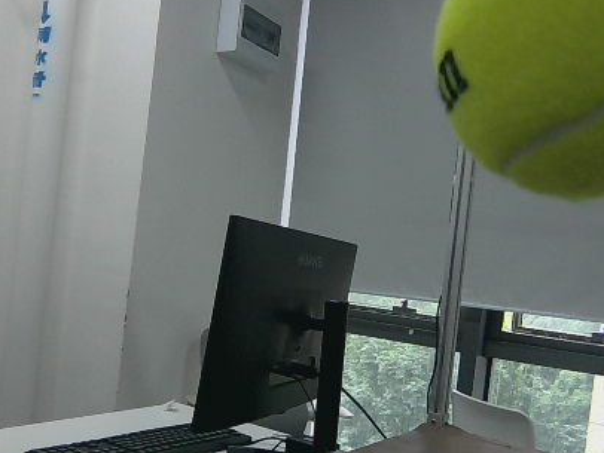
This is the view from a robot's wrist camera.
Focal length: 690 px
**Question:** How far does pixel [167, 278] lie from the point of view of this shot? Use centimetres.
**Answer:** 239cm

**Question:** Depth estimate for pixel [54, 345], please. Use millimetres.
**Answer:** 2353mm

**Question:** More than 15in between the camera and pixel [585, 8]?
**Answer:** no

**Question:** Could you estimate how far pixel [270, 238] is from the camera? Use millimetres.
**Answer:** 1058mm

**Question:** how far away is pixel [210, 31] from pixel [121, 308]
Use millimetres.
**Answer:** 1026mm

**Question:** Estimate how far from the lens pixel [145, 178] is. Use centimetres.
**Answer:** 228cm

